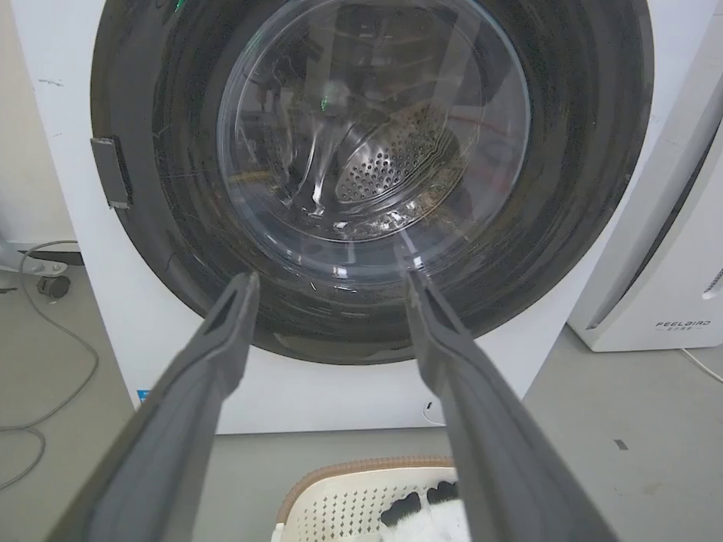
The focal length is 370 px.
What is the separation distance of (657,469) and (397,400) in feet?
1.60

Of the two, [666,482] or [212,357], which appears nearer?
[212,357]

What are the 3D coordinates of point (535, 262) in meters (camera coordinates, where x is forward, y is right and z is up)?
(0.413, 0.188, 0.010)

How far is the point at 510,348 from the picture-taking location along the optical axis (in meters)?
0.55

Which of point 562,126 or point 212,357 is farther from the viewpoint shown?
point 562,126

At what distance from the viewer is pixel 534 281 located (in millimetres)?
425

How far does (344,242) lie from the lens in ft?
1.47

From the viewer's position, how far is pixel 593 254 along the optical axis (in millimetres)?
466

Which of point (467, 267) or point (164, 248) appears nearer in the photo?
point (164, 248)

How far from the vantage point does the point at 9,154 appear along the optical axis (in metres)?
0.76

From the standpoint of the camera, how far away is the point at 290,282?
16.45 inches

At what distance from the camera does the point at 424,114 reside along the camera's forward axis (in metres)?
0.39

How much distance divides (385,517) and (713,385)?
0.84 meters

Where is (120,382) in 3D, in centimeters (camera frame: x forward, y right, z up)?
(66.7, -46.1, -21.2)

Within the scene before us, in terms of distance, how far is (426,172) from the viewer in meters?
0.43

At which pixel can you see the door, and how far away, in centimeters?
(561,189), 37.2 centimeters

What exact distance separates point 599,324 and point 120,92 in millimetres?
965

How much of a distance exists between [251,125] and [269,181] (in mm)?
62
